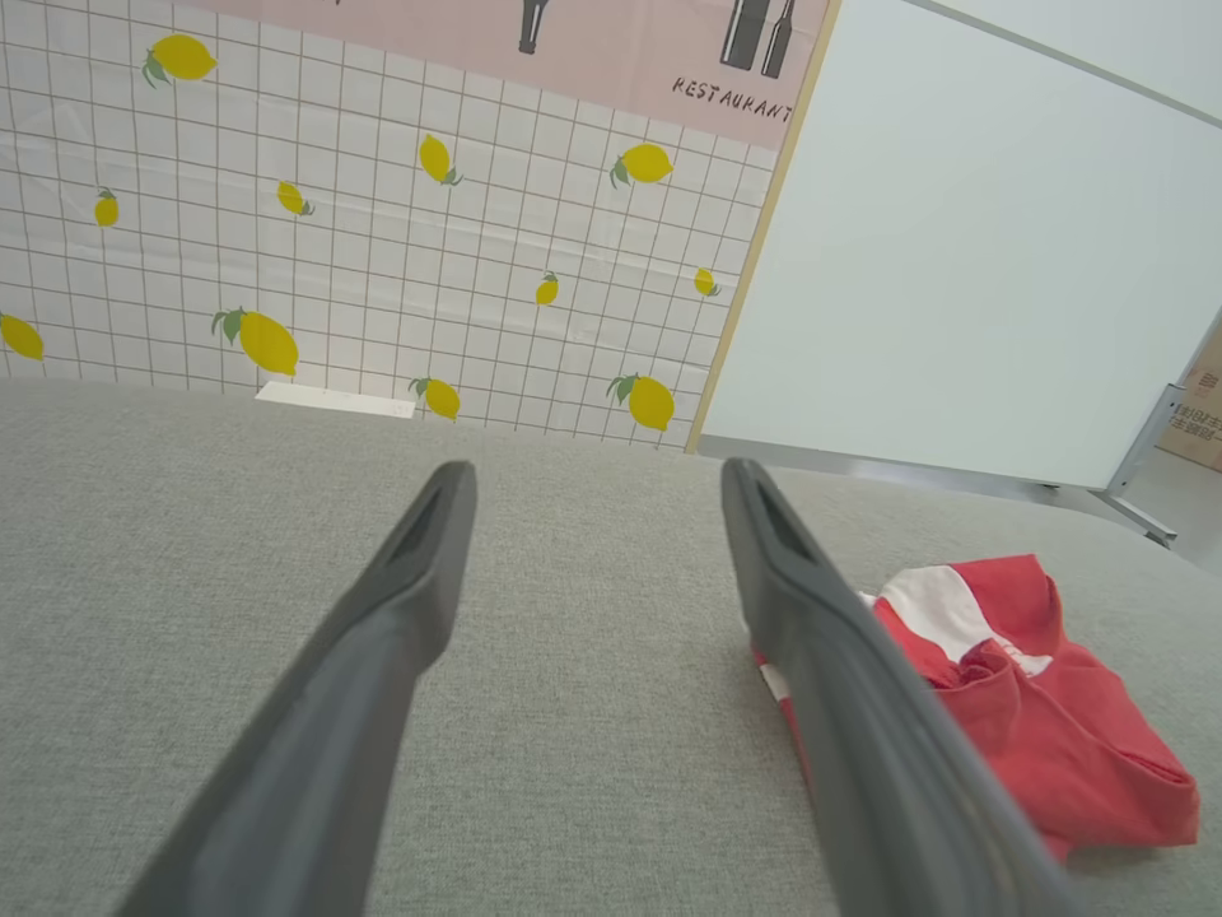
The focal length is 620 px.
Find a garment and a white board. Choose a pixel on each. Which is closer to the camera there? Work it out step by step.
Garment: at (1097, 781), depth ≈ 22.5 cm
White board: at (1024, 214), depth ≈ 108.9 cm
Comparison: 22.5 < 108.9
Answer: garment
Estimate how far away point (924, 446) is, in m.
1.300
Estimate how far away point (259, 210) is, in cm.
81.1
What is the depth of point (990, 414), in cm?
128.4
